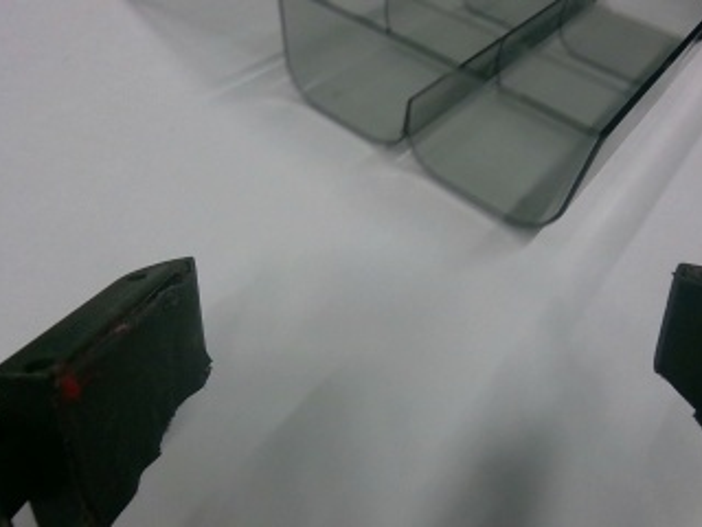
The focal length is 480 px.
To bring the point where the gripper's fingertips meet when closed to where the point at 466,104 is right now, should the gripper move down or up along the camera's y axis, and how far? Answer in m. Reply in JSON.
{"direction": "up", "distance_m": 0.073}

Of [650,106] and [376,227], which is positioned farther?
[650,106]

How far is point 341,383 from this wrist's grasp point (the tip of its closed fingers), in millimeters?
35

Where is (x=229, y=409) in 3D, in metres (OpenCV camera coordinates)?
(-0.031, 0.037, 0.124)

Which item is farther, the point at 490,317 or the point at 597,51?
the point at 597,51

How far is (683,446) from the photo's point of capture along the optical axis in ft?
0.383

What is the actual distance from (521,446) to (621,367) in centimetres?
4.0

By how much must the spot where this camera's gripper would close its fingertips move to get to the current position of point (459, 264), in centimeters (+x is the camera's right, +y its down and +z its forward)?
(1.7, -0.7, 3.9)

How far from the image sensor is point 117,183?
0.560 ft

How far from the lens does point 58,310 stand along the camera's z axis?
0.140 meters

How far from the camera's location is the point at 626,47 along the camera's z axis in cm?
23.2

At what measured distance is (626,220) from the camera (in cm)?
16.4

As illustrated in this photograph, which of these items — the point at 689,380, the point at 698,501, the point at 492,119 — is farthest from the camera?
the point at 492,119

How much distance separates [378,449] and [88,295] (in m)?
0.093

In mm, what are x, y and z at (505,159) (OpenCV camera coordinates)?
(59, -39, 176)

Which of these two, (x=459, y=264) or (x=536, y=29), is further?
(x=536, y=29)

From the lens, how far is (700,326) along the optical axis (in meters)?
0.076

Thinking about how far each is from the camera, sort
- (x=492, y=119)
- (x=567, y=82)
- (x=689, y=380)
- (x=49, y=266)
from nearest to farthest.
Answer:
(x=689, y=380), (x=49, y=266), (x=492, y=119), (x=567, y=82)

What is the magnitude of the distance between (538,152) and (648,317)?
0.244ft

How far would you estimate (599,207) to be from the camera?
16.7cm

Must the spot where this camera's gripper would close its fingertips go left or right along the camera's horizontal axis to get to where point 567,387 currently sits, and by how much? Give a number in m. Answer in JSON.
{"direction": "right", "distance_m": 0.041}

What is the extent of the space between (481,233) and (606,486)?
82mm

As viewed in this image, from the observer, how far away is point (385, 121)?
0.609ft

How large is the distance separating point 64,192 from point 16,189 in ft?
0.052

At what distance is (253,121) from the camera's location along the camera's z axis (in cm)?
19.2

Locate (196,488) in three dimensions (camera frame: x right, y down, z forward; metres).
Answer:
(-0.036, 0.052, 0.113)
